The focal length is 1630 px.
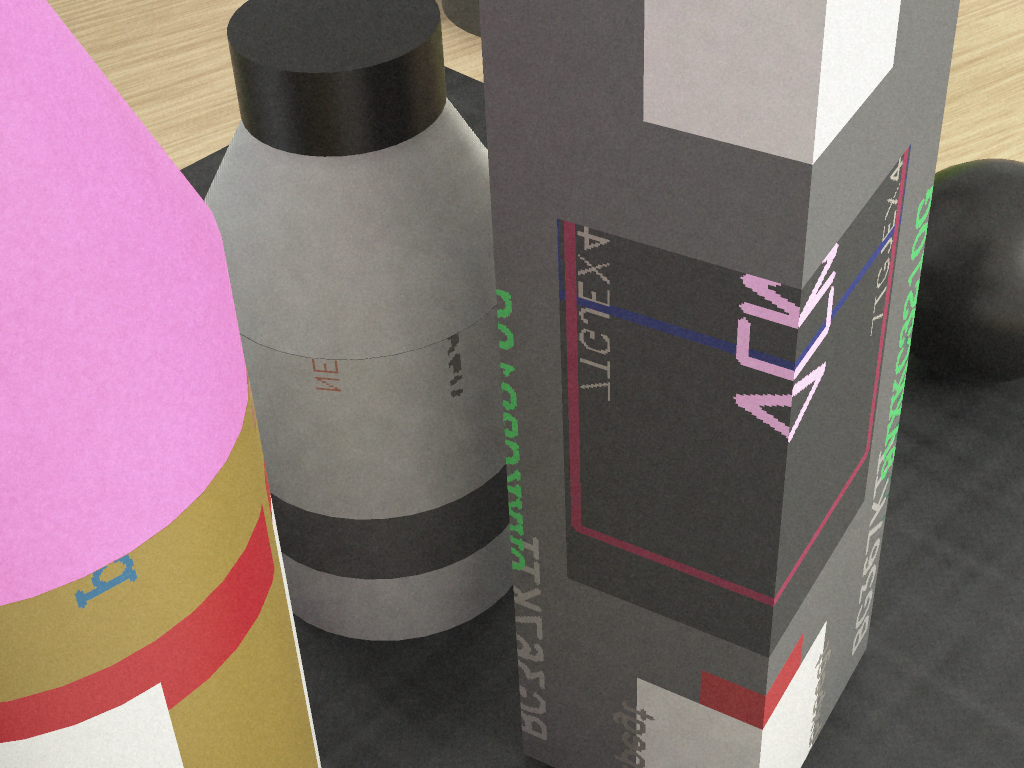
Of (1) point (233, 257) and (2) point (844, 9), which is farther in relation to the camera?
(1) point (233, 257)

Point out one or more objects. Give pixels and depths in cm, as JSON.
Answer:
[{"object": "ball", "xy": [973, 274], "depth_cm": 29.4}]

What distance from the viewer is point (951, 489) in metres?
0.298

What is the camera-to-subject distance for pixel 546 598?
9.00 inches

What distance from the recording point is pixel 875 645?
27.0 cm

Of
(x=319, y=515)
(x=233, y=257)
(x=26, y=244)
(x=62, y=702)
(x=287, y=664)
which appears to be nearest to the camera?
(x=26, y=244)

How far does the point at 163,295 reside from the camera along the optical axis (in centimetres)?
14.6

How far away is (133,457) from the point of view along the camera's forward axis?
146mm

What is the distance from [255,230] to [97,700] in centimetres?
9.1

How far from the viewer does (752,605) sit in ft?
0.679

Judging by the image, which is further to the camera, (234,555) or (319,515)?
(319,515)

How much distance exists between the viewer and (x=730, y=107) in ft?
0.541

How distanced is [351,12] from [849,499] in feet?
0.320

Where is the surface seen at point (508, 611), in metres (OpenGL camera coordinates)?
(-0.001, -0.039, -0.279)

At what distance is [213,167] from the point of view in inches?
15.56

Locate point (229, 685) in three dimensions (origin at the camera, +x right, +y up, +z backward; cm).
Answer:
(-3.0, -3.2, -17.2)

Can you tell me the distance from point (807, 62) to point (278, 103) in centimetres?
8.9

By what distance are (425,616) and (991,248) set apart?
12.0 centimetres
